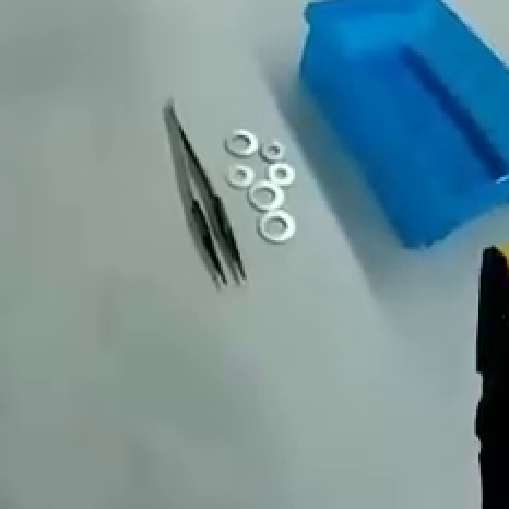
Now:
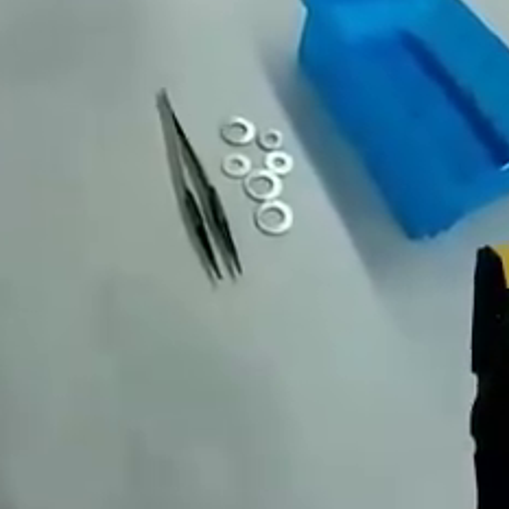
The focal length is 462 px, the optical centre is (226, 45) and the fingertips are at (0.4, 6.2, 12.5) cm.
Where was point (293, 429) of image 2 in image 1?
[295, 428]
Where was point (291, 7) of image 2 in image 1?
[294, 22]
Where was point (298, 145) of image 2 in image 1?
[300, 157]
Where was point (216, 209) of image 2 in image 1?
[221, 218]
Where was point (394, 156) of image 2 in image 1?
[393, 169]
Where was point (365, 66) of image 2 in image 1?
[366, 81]
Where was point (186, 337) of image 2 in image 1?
[192, 340]
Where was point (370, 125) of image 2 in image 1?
[370, 139]
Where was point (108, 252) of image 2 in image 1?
[116, 258]
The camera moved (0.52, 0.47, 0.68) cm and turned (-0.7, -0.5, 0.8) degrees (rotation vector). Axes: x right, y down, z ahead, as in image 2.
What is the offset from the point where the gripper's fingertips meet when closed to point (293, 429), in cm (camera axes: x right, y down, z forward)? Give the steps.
Match in image 1: (295, 428)
Lens distortion: too large to triangulate
Estimated depth ≈ 13.8 cm
Right of the camera ≈ 2.7 cm
Down from the camera ≈ 15.6 cm
Offset = (right, down, depth) - fingertips = (2.7, 15.6, 13.8) - (0.4, 6.2, 12.5) = (2.3, 9.4, 1.3) cm
Between the fingers? no
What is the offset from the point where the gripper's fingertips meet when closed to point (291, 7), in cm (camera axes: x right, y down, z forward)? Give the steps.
Match in image 1: (294, 22)
Lens distortion: small
Without the rotation = (294, 22) rotated by (0.7, 0.5, -0.8) degrees = (298, 15)
Shift in y = 15 - 7 = 8 px, too small to triangulate
Estimated depth ≈ 36.5 cm
Right of the camera = (x - centre x) × depth / focal length = (291 - 226) × 36.5 / 462 = 5.1 cm
Down from the camera = (y - centre y) × depth / focal length = (7 - 45) × 36.5 / 462 = -3.0 cm
Offset = (right, down, depth) - fingertips = (5.1, -3.0, 36.5) - (0.4, 6.2, 12.5) = (4.7, -9.2, 24.0) cm
Between the fingers? no
